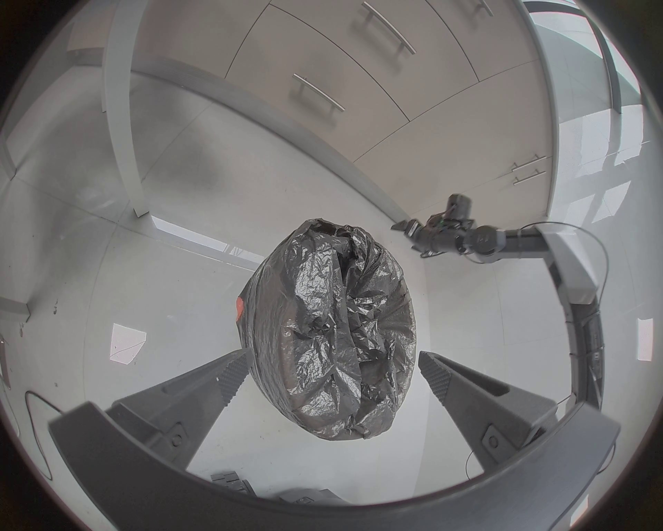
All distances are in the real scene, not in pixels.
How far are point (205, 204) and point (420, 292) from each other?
1.016 m

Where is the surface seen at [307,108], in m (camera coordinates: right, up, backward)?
(-0.064, 0.427, -0.387)

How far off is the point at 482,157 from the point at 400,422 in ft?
3.469

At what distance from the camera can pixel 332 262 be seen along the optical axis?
16.6 cm

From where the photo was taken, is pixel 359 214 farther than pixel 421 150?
Yes

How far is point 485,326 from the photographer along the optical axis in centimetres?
69.4

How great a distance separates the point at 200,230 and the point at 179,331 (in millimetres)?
201

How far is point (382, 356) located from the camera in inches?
9.60

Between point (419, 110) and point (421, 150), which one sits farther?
point (421, 150)

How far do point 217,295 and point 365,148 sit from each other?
57.5 cm

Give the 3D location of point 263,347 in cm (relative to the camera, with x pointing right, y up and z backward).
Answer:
(-5.9, -7.1, -14.4)

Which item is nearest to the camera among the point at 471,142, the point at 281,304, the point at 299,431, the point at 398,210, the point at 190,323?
the point at 281,304

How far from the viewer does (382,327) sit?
28.1 cm

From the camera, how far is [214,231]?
0.335 m

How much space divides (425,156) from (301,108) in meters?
0.410

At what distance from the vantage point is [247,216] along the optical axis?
0.393 m

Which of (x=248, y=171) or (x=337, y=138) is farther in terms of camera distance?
(x=337, y=138)

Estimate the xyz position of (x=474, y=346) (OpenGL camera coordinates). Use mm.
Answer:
(722, -405, -706)

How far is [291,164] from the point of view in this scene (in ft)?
1.711

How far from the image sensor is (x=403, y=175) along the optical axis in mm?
583

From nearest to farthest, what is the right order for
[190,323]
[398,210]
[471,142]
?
[190,323] → [471,142] → [398,210]

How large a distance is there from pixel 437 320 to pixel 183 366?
109.8 centimetres

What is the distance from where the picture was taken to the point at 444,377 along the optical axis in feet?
0.216
